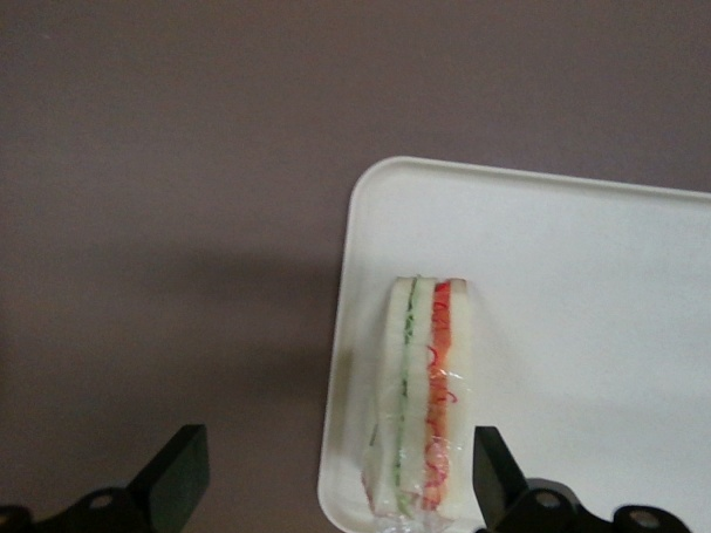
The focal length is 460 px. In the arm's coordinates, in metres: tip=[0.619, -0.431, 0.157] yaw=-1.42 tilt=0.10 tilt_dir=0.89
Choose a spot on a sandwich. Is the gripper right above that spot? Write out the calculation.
Sandwich: pixel (422, 404)
Where the gripper would land: (374, 343)
Error right in the image ≈ 0.030 m
Error up in the image ≈ -0.020 m
Image right, in the arm's axes = (cos(yaw), sin(yaw)) = (cos(-1.42), sin(-1.42)) = (0.150, -0.989)
Image up, in the arm's axes = (-sin(yaw), cos(yaw)) = (0.989, 0.150)
Move = error right × image right + error up × image up = 0.030 × (0.150, -0.989) + (-0.020) × (0.989, 0.150) = (-0.015, -0.033) m
Goal = tip + move = (0.619, -0.431) + (-0.015, -0.033) = (0.604, -0.464) m
Distance to move = √((-0.015)² + (-0.033)²) = 0.036 m
Lined up (within 0.02 m)? 0.036 ≥ 0.02, so no
